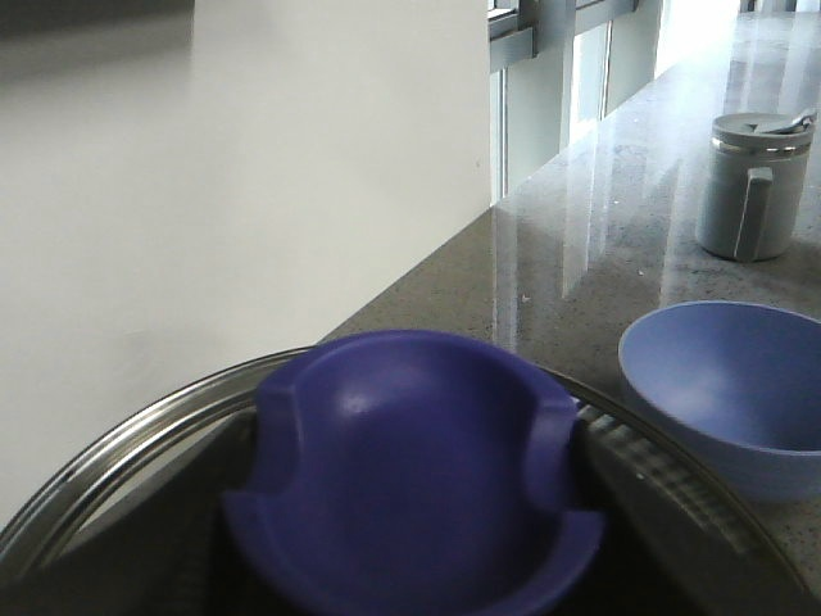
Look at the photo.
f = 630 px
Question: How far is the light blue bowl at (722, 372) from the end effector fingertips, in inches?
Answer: 14.9

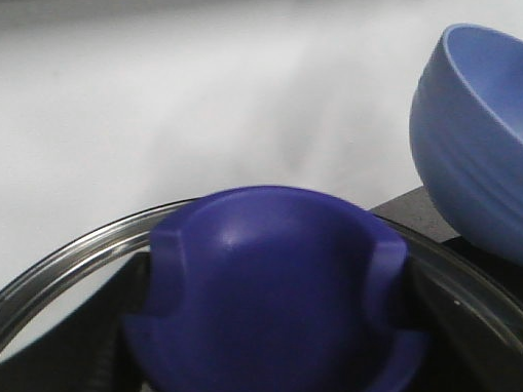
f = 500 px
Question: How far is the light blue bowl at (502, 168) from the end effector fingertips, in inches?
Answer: 5.4

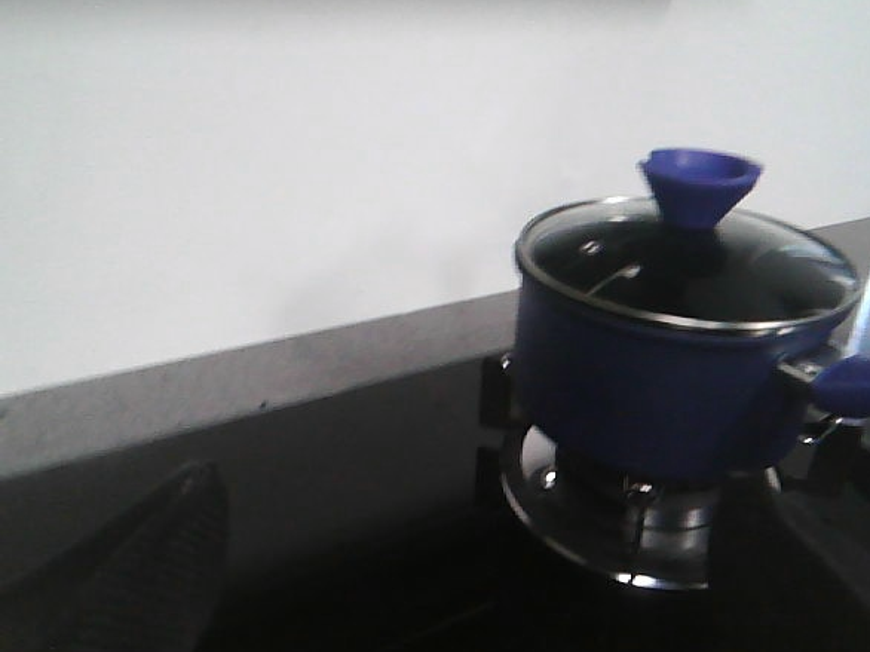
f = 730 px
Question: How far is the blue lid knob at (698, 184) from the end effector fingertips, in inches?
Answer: 10.4

